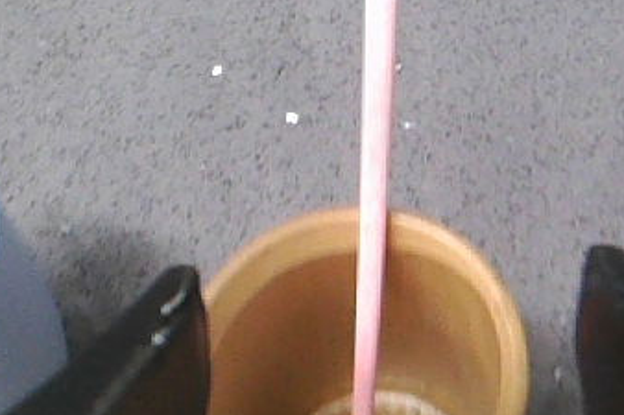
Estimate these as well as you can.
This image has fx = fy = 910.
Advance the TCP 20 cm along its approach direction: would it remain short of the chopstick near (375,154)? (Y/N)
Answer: N
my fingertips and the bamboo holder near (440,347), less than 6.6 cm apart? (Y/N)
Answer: N
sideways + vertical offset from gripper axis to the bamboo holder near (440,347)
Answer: right 1.2 cm, then down 9.7 cm
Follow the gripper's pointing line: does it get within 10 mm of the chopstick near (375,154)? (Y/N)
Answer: N
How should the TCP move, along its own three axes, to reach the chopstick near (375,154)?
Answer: left 0.6 cm, then down 2.2 cm, then forward 9.7 cm
